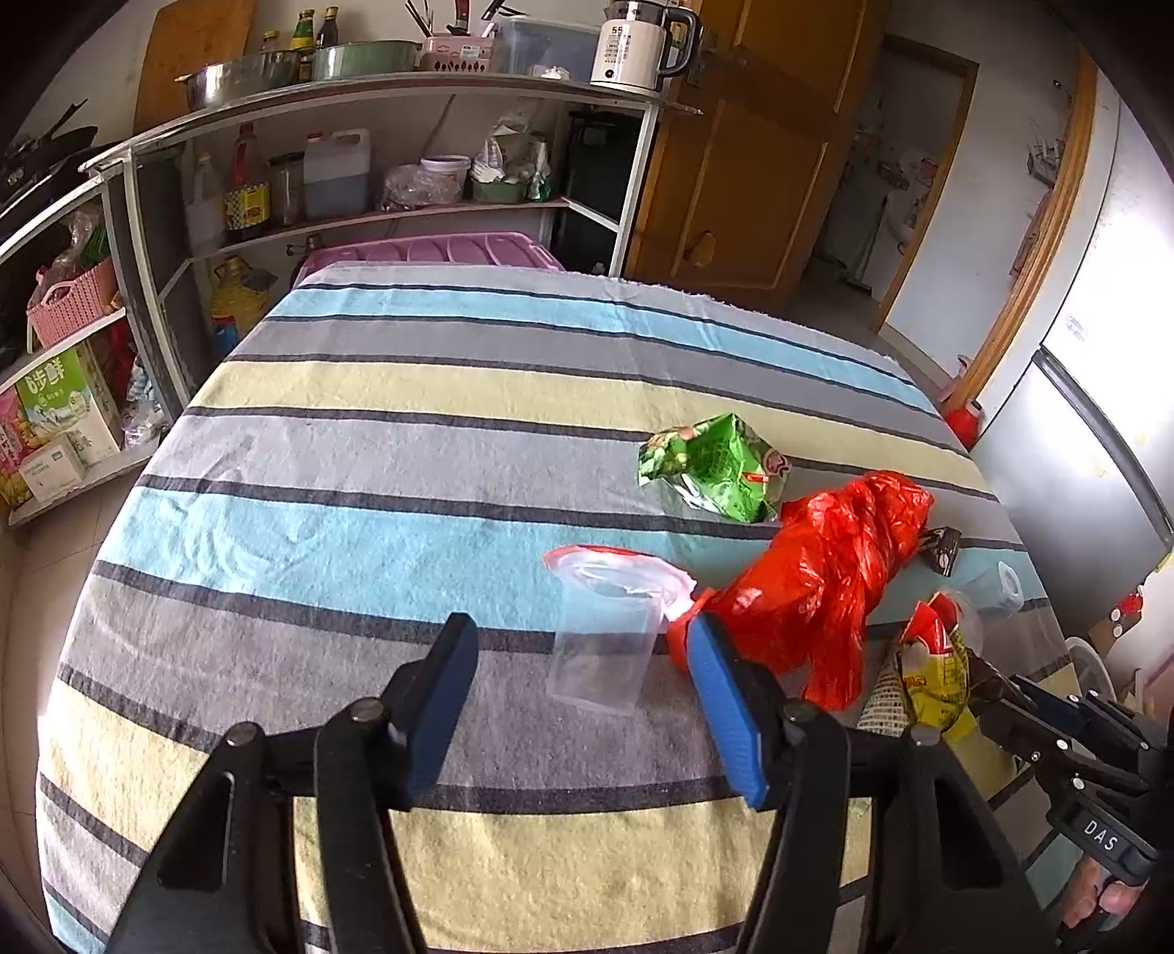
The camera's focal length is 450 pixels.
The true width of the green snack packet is 0.056 m.
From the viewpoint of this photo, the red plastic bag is 0.123 m away.
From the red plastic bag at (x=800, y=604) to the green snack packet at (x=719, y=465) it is 0.064 m.
